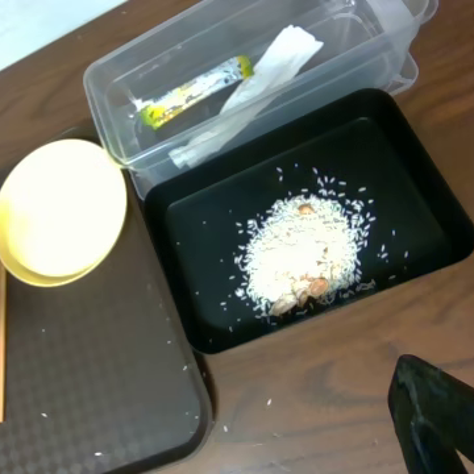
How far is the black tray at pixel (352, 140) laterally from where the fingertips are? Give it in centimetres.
Maybe 18.4 centimetres to the right.
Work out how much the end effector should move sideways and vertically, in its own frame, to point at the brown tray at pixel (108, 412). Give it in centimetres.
The in-plane displacement from the gripper axis to the brown tray at pixel (108, 412) amounts to 7.1 centimetres to the left and 29.0 centimetres down.
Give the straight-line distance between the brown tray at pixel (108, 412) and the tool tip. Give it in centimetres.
About 39.7 centimetres from the brown tray at pixel (108, 412).
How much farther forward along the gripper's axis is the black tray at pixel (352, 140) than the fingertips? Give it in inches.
14.8 inches more.
